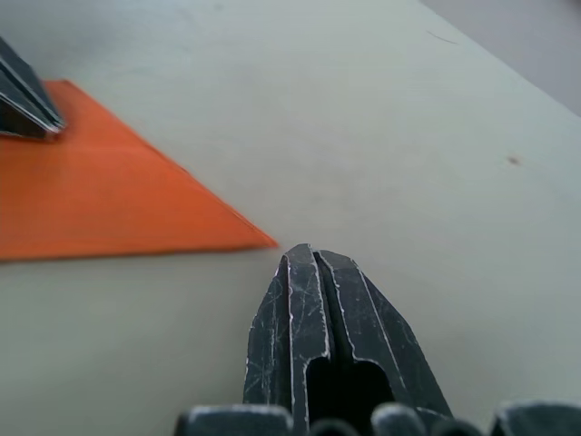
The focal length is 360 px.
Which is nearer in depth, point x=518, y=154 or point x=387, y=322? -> point x=387, y=322
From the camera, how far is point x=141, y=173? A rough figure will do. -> about 5 inches
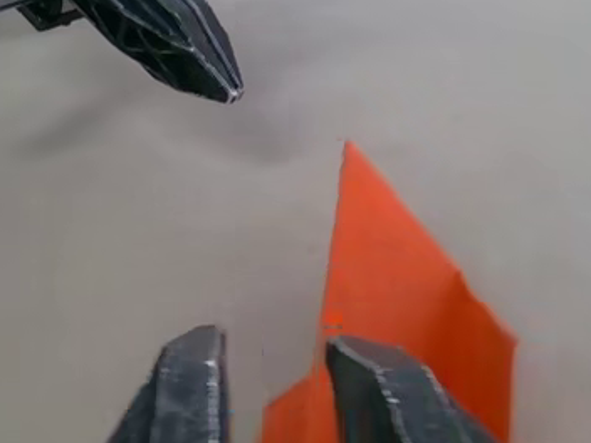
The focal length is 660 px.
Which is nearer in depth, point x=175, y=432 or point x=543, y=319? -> point x=175, y=432
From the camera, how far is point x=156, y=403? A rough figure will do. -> about 3 inches
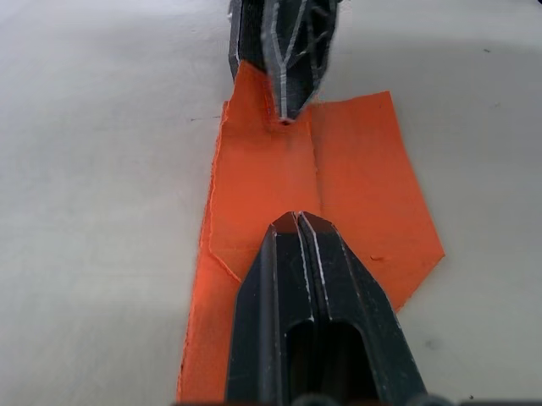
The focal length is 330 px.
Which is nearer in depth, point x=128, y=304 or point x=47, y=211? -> point x=128, y=304
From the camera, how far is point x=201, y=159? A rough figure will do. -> about 5 inches
